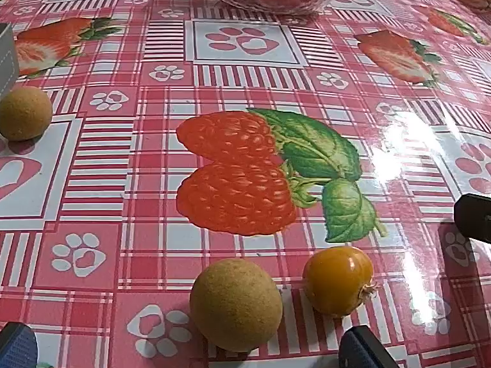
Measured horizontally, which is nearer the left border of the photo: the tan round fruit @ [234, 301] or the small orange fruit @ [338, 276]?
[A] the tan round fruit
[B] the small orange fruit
[A]
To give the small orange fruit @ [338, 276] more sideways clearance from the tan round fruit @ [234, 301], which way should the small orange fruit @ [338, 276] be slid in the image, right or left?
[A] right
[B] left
[A]
